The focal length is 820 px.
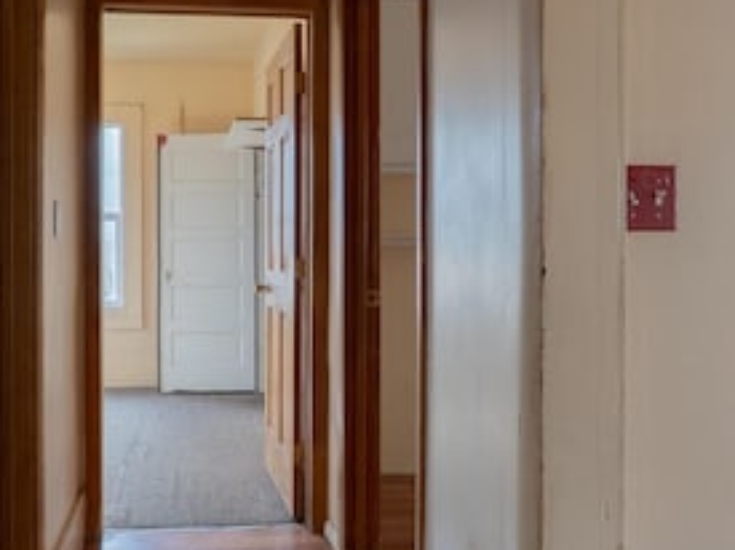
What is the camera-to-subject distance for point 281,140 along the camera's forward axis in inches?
148

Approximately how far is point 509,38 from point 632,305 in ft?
1.67

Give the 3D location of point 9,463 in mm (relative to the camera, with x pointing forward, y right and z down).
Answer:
(2129, -970, 510)

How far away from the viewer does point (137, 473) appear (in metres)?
4.00

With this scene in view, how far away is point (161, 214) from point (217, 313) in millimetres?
912

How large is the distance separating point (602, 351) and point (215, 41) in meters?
4.95

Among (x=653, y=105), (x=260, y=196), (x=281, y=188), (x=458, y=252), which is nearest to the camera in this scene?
(x=653, y=105)

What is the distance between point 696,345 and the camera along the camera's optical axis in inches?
60.1

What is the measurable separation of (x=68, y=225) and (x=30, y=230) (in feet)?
2.00

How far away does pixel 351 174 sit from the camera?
3.03 meters

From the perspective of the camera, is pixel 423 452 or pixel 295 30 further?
pixel 295 30

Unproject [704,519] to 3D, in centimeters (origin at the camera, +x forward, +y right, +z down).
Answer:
(154, 57, 42)

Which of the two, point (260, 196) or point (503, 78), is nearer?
point (503, 78)

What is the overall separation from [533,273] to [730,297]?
0.38 meters

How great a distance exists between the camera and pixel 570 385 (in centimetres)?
137

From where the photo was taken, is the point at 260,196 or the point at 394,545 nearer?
the point at 394,545

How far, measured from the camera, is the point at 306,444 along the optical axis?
3335 millimetres

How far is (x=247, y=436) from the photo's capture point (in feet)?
16.1

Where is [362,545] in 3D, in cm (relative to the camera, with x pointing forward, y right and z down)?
(301, -3, 97)

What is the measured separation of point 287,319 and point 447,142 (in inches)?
74.6

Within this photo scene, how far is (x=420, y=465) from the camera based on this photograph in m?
2.09

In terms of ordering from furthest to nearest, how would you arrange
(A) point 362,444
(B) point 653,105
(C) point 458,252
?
(A) point 362,444, (C) point 458,252, (B) point 653,105

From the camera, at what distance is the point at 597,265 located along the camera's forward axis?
1.36m
